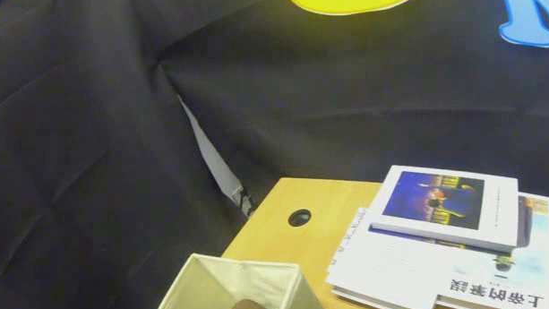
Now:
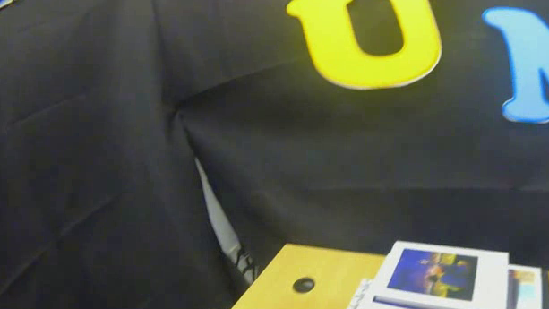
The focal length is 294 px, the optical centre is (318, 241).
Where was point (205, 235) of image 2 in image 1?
[200, 177]
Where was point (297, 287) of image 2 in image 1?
[293, 220]
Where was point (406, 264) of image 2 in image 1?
[403, 188]
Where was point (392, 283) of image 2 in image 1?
[389, 209]
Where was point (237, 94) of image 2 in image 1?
[215, 36]
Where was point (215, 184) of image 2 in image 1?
[204, 124]
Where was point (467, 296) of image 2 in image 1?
[473, 223]
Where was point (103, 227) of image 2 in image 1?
[95, 185]
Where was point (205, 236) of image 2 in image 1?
[200, 179]
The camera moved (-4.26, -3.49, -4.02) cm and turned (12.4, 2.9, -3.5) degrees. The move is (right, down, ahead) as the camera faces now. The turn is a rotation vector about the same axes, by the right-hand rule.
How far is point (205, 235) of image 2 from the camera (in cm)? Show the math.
Match in image 1: (200, 177)
Lens distortion: too large to triangulate
Estimated depth ≈ 103.6 cm
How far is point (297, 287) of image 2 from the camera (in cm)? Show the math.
Match in image 1: (293, 220)
Lens distortion: too large to triangulate
Estimated depth ≈ 73.2 cm
